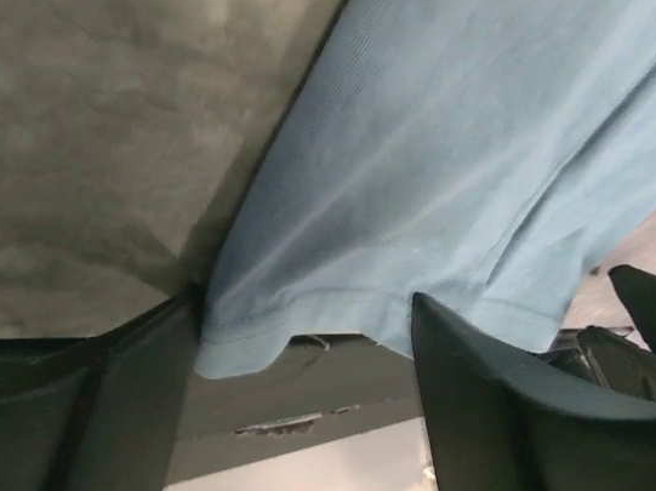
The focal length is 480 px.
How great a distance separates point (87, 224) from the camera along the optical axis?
0.108 metres

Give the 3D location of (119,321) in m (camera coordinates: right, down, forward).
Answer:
(-0.062, 0.023, 0.141)

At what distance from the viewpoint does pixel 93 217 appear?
10.7cm

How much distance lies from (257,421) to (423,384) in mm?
143

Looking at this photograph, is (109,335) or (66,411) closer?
(66,411)

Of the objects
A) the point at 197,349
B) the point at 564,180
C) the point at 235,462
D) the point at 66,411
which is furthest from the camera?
the point at 235,462

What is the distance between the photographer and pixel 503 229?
195 millimetres

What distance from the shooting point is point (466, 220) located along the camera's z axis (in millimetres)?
176

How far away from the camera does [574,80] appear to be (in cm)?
14.1

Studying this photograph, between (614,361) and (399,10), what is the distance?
22.8 cm

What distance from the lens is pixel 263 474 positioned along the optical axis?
1.041 ft

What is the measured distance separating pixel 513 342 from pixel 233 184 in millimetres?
215

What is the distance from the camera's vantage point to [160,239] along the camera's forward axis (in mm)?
123

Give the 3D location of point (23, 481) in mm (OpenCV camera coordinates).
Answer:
(-41, 32, 63)

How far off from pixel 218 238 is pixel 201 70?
0.052 meters

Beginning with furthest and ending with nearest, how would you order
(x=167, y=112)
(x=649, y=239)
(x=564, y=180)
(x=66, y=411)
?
(x=649, y=239)
(x=564, y=180)
(x=167, y=112)
(x=66, y=411)

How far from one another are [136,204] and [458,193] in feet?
0.338

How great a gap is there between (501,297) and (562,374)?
0.546 feet

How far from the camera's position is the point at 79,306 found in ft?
0.419

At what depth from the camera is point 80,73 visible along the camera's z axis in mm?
82

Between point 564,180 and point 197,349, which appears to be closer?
point 197,349

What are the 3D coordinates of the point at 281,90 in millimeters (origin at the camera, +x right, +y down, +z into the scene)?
(-10, -34, 105)

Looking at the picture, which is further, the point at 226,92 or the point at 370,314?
the point at 370,314
